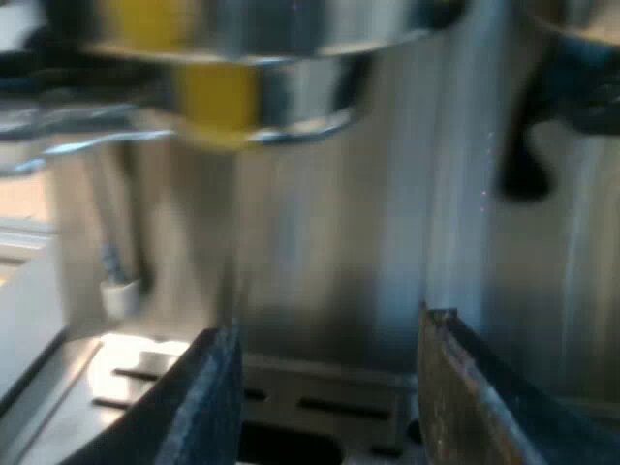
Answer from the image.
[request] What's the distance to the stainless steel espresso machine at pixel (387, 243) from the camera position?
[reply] Close to 219 millimeters.
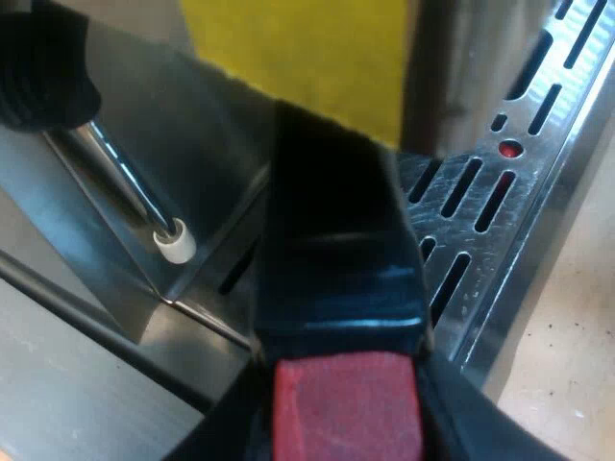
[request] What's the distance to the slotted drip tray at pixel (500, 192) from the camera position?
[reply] Close to 262 millimeters.
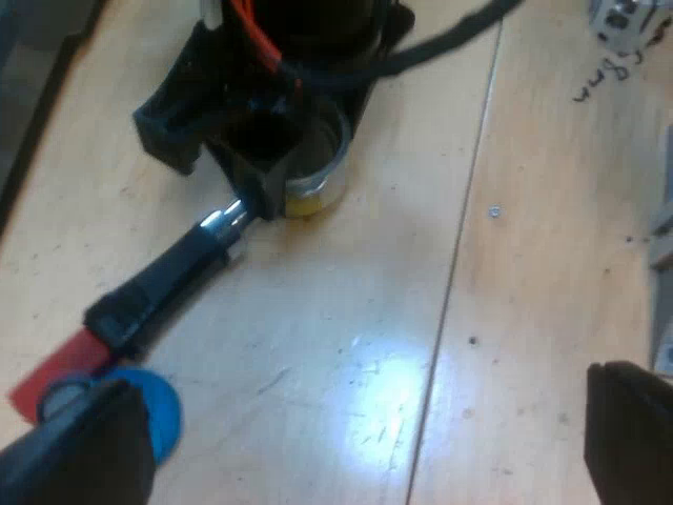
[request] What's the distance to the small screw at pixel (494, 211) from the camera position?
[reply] Close to 339 millimeters.
